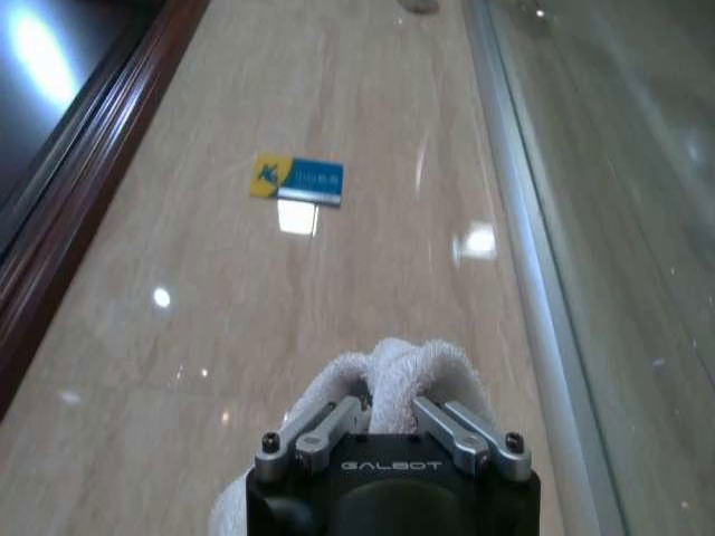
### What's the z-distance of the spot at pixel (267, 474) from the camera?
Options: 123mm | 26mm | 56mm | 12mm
123mm

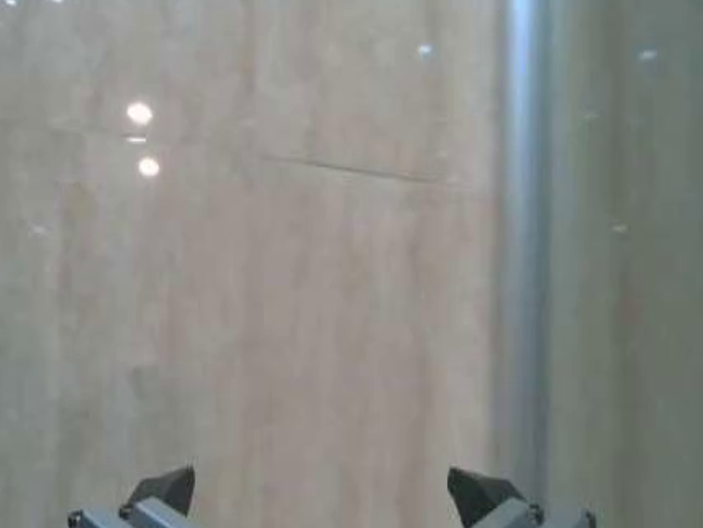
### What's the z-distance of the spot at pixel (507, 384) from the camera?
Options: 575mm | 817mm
575mm

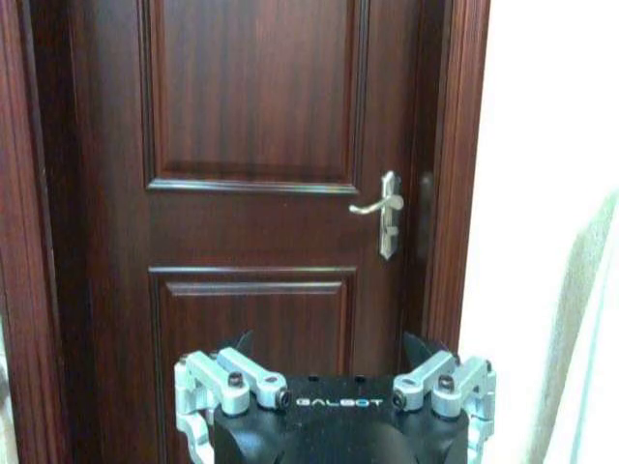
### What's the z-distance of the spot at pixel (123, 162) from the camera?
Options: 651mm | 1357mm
651mm

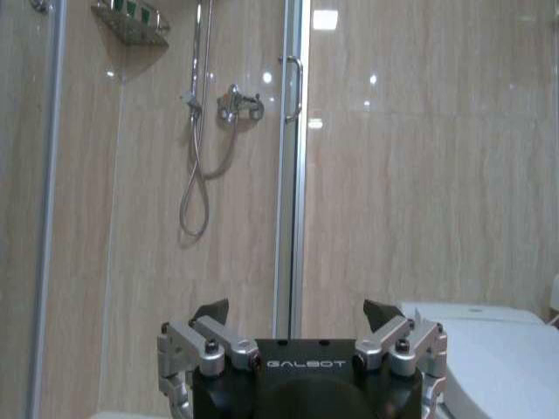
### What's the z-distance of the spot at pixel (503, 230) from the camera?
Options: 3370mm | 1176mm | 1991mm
1176mm

